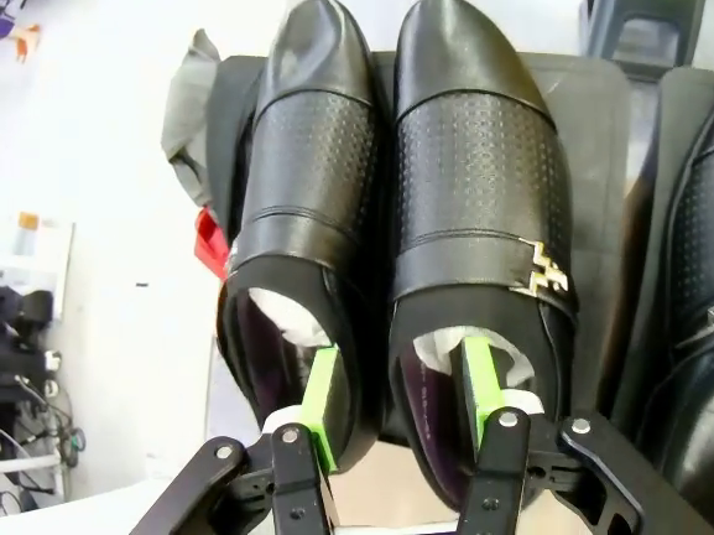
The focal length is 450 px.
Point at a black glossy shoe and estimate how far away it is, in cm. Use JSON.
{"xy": [485, 206], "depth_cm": 17.2}
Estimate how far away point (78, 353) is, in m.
1.881
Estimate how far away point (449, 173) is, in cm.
18.2
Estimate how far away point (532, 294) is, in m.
0.159
